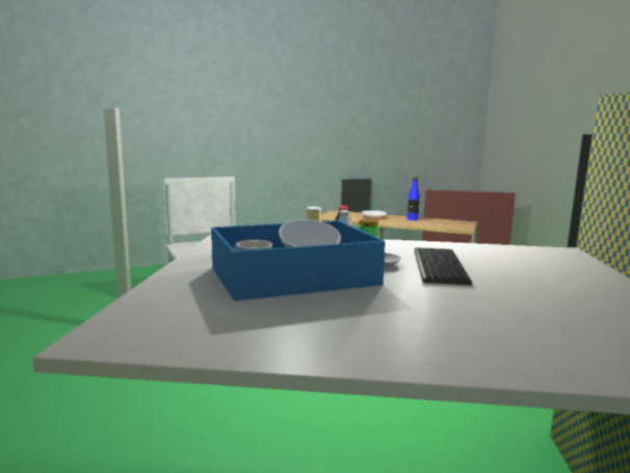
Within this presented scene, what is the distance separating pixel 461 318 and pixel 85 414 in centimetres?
166.4

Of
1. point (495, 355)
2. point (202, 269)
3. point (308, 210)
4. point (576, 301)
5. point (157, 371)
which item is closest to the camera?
point (157, 371)

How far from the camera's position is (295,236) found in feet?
4.675

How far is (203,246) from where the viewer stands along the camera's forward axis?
1.693 m

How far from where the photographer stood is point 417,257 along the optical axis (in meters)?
1.559

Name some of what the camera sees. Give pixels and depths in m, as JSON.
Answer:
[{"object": "keyboard", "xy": [441, 266], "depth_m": 1.448}, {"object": "bowl", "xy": [308, 233], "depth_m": 1.441}]

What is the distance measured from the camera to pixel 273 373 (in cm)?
84.3

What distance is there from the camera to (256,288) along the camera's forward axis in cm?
119.5

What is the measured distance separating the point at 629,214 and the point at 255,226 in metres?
1.086

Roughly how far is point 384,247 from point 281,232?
287 millimetres

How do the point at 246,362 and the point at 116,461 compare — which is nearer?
the point at 246,362

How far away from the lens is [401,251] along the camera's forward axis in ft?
5.547

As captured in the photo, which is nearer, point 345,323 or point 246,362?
point 246,362

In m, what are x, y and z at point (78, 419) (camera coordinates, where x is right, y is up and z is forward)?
(-0.951, -0.736, 2.004)

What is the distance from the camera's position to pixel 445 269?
1420 millimetres

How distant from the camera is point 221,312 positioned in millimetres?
1111

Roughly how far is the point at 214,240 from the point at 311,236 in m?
0.273

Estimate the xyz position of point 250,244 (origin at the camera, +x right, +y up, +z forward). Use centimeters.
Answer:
(-17.1, -2.2, 131.7)
